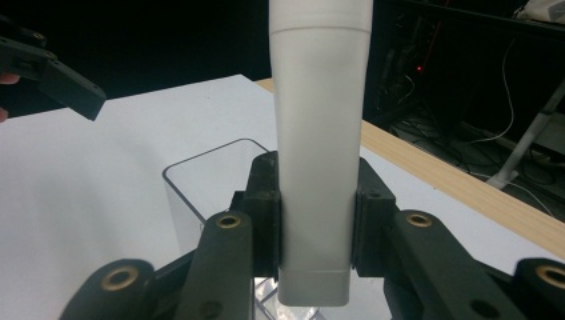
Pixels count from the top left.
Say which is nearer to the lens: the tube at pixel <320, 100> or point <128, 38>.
the tube at pixel <320, 100>

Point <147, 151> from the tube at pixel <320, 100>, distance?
Looks like 33 centimetres.

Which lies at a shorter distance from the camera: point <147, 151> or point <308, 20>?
point <308, 20>

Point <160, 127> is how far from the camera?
That's 40 centimetres.

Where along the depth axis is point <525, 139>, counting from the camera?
128 centimetres from the camera.

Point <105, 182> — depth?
Roughly 30 centimetres.

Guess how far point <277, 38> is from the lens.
Roughly 7 centimetres from the viewpoint.

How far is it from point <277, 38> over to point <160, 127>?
Roughly 37 centimetres in a straight line.

